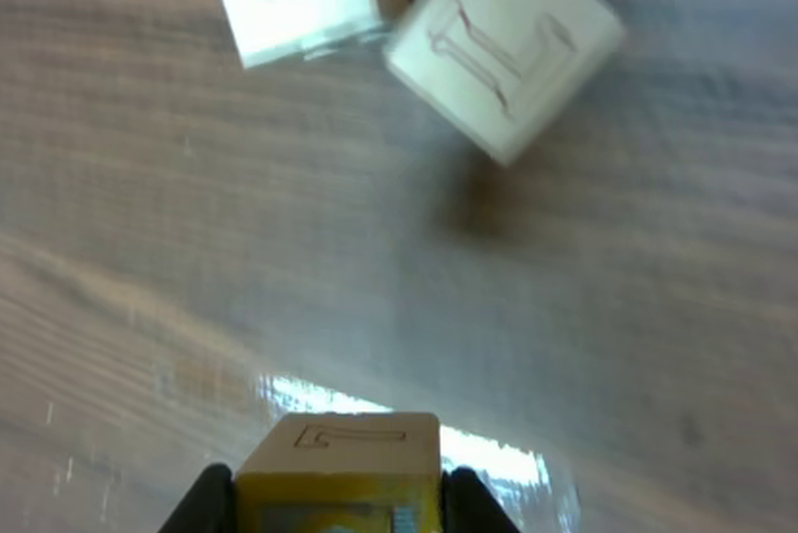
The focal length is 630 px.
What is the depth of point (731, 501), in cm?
15.7
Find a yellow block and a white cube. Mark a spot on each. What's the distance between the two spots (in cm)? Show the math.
Yellow block: pixel (339, 476), depth ≈ 7.9 cm
White cube: pixel (510, 33), depth ≈ 11.0 cm
Gap across the image ≈ 7.4 cm
Depth gap = 11.0 - 7.9 = 3.1 cm
Straight-line distance = √(gap across the image² + depth gap²) = √(7.4² + 3.1²) = 8.0 cm
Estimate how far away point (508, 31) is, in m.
0.110
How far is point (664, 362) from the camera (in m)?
0.149
